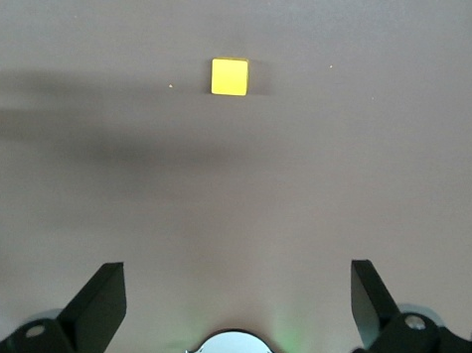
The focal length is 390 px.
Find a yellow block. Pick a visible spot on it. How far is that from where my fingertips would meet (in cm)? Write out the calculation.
Where the fingertips would meet: pixel (238, 268), depth ≈ 16.4 cm
Yellow block: pixel (229, 71), depth ≈ 53.9 cm
Forward = object depth − fingertip depth = 53.9 − 16.4 = 37.5 cm
Right of the fingertips ≈ -3.8 cm
Down from the fingertips ≈ -13.9 cm
Straight-line distance = √(forward² + right² + down²) = √(37.5² + (-3.8)² + (-13.9)²) = 40.2 cm
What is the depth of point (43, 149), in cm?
62.3
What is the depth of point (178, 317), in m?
0.70
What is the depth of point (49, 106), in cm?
60.5
